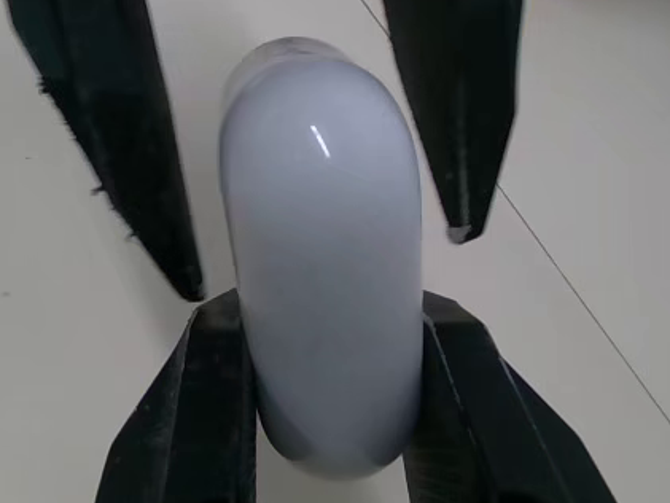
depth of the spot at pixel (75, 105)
roughly 7.5 centimeters
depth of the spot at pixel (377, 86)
roughly 7.1 centimeters
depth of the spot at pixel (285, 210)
roughly 6.4 centimeters
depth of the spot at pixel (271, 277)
roughly 6.7 centimeters
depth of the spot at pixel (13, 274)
roughly 17.6 centimeters
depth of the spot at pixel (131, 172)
roughly 7.8 centimeters
